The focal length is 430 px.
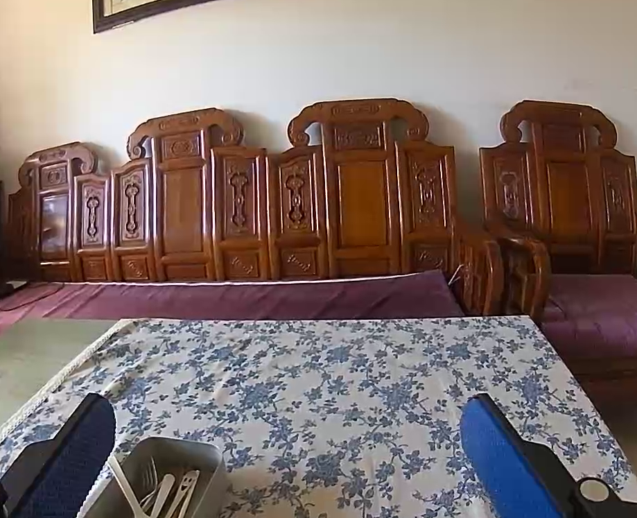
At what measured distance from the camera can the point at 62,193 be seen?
1.727 meters

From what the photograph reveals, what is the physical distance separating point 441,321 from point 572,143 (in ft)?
3.427

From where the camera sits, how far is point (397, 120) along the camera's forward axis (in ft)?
4.901

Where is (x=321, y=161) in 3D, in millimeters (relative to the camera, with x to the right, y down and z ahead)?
(15, -360, 1550)

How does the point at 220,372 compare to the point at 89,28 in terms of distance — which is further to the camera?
the point at 89,28

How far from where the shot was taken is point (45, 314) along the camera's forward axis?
134.4 centimetres

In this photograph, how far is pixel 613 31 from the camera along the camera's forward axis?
127.5 centimetres

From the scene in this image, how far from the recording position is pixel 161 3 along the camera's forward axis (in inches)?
58.56

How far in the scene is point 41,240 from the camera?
1.759 metres

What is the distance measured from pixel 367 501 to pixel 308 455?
0.115m

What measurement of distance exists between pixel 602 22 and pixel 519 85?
54.0cm

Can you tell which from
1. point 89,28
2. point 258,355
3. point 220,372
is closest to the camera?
point 220,372

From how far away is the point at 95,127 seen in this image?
1.682m

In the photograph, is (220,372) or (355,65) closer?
(220,372)

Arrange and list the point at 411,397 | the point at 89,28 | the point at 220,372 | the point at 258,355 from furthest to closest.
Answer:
the point at 89,28 → the point at 258,355 → the point at 220,372 → the point at 411,397

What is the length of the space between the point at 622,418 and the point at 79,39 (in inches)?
99.31

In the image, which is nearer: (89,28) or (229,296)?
(229,296)

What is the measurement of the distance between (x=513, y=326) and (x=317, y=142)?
1013 mm

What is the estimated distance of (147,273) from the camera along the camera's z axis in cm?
166.9

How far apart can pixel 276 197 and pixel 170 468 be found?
1.204 meters

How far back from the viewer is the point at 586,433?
0.493 m

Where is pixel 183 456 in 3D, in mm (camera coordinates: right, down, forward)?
(-171, 253, 487)

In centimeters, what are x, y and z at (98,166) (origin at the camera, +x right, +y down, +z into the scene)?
(-98.8, -43.3, 172.1)
